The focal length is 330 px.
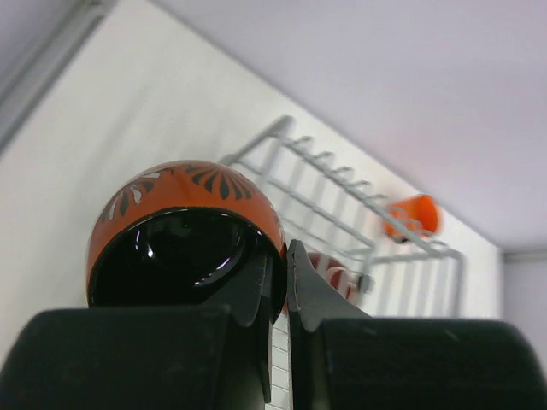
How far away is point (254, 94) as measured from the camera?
0.616 metres

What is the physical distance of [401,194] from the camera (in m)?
0.784

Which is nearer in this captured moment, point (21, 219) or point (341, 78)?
point (21, 219)

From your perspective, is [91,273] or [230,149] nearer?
[91,273]

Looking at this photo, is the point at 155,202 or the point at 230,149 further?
the point at 230,149

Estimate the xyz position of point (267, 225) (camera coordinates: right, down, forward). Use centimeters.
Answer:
(-0.4, 0.7, 12.2)

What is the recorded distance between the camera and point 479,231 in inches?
37.05

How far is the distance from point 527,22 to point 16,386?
58.3 cm

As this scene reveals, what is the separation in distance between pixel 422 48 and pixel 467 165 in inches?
12.57

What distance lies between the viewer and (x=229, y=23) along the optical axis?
0.544 meters

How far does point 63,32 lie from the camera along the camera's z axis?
1.538ft

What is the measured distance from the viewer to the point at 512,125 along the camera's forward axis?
0.578 m

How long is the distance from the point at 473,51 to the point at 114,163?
53.5 centimetres

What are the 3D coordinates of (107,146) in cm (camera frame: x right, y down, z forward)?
(-23.6, -8.2, 45.8)

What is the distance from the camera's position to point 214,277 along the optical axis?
0.160 meters

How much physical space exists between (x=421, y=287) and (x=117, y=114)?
69.1 cm

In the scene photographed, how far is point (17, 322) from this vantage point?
0.366m
